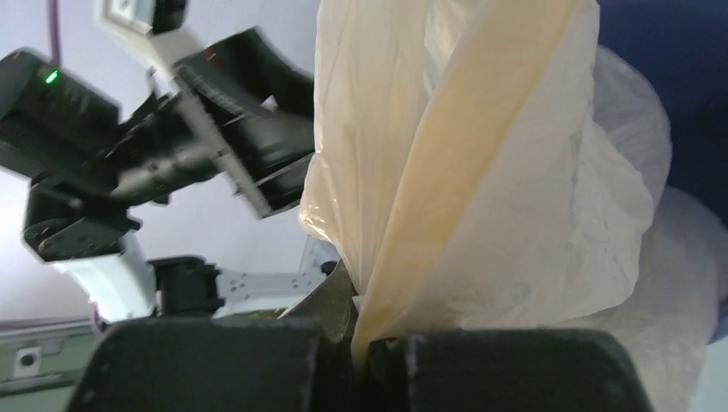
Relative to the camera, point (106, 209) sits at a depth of 27 centimetres.
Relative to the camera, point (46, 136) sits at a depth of 21 centimetres.
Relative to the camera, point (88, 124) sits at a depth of 22 centimetres.
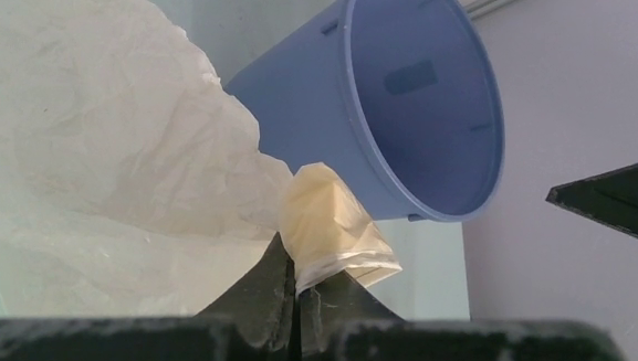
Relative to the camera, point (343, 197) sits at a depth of 11 centimetres.
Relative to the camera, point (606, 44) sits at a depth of 85 centimetres.
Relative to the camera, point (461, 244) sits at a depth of 93 centimetres.
